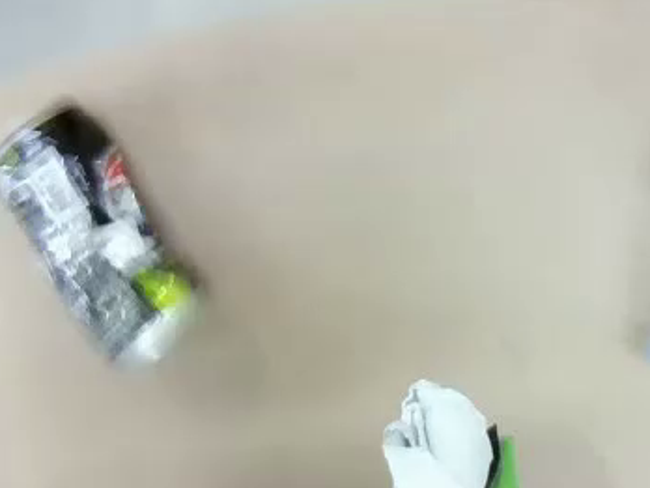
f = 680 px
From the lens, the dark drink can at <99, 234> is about 0.277 m away.
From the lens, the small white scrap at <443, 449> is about 0.128 m away.
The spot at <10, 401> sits 0.332 m from the camera.
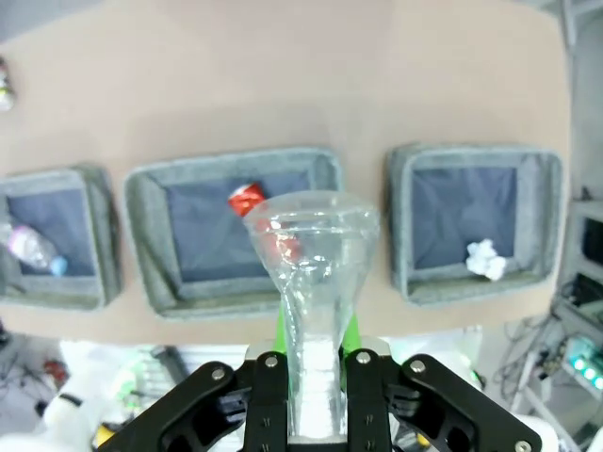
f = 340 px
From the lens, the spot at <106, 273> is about 0.468 m away.
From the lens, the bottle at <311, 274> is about 0.120 m away.
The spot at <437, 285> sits 0.510 m from the camera.
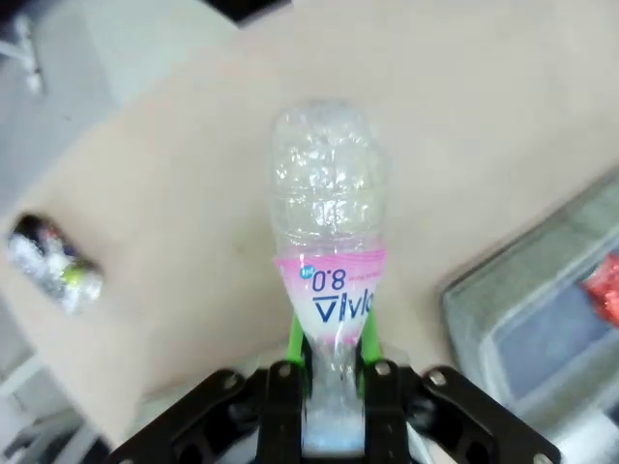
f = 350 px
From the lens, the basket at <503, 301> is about 0.223 m away.
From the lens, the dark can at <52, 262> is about 0.265 m away.
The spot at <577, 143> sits 0.266 m from the camera.
